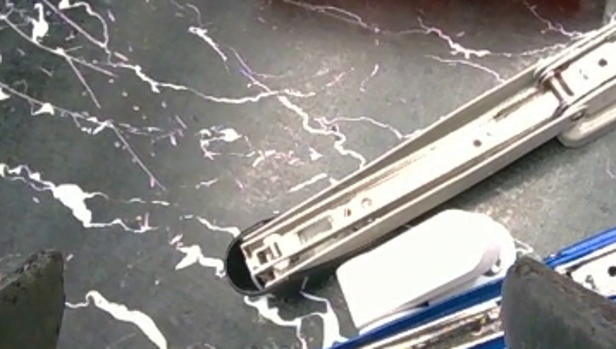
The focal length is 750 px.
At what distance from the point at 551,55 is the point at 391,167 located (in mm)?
81

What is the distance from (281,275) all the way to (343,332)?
3.5 cm

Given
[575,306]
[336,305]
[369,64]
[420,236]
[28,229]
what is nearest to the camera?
[575,306]

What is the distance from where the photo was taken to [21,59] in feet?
1.270

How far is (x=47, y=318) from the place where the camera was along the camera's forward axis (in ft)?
0.460

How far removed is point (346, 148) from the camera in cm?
31.8

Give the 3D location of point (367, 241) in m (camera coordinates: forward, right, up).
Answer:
(0.287, 0.023, -0.026)

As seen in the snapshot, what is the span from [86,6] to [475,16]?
197 millimetres

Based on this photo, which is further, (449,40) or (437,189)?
(449,40)

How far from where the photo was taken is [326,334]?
0.986 feet

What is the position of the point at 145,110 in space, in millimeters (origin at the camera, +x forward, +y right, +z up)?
(355, -78, 30)

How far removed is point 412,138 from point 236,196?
8.8cm

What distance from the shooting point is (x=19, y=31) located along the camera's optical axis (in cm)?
39.2

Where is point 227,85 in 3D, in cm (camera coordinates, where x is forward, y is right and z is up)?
(34.4, -3.7, 4.1)

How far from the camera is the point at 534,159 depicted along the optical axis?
0.292 metres

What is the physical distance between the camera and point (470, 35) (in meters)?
0.313

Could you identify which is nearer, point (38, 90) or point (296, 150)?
point (296, 150)

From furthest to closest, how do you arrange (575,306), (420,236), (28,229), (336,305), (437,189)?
1. (28,229)
2. (336,305)
3. (437,189)
4. (420,236)
5. (575,306)

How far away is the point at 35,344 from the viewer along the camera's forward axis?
0.133 meters

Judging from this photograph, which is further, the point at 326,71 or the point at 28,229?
the point at 28,229

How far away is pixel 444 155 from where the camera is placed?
0.282m

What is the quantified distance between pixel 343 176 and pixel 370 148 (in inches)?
0.64

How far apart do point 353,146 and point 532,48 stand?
0.083 m
